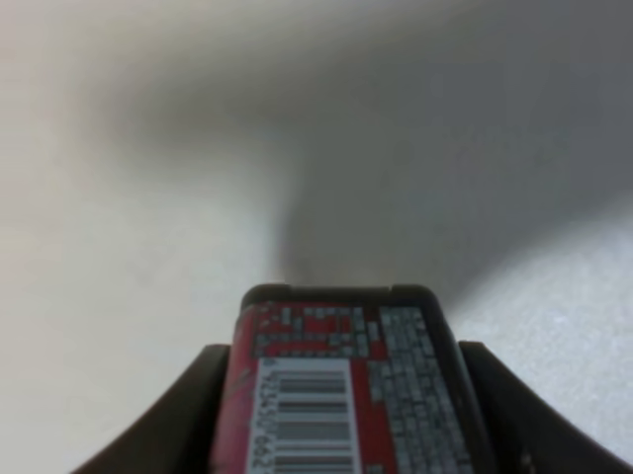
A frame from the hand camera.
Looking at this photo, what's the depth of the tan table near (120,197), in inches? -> 5.6in
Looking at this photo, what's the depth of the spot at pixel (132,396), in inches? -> 6.5in
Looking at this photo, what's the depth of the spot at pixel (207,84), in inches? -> 5.1in
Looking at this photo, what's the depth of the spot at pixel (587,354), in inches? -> 6.6in
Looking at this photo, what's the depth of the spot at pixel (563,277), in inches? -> 6.2in
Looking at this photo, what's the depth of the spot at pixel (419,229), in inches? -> 5.8in
